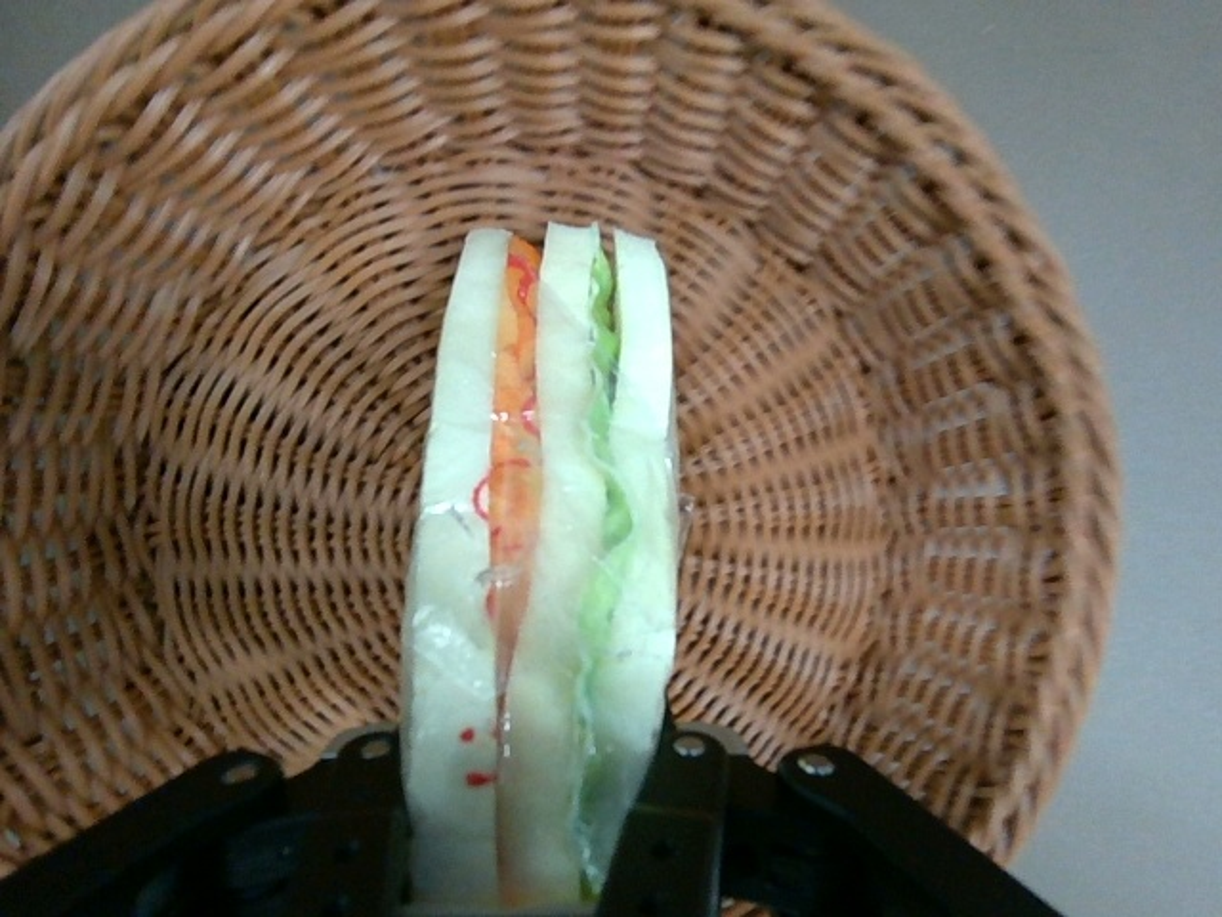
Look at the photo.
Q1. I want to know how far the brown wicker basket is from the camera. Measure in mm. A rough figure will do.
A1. 188

